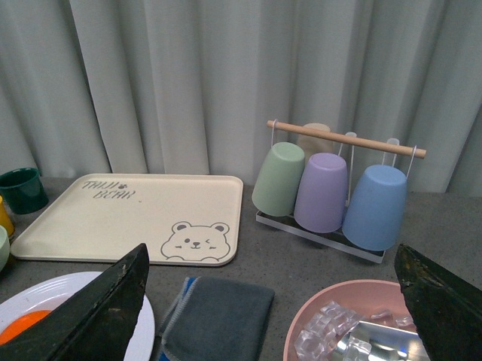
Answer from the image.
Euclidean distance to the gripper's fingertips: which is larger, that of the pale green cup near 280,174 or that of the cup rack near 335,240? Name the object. cup rack
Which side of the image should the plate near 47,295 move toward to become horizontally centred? right
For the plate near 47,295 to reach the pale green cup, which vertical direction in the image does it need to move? up
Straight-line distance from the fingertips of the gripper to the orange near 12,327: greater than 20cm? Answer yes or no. Yes.
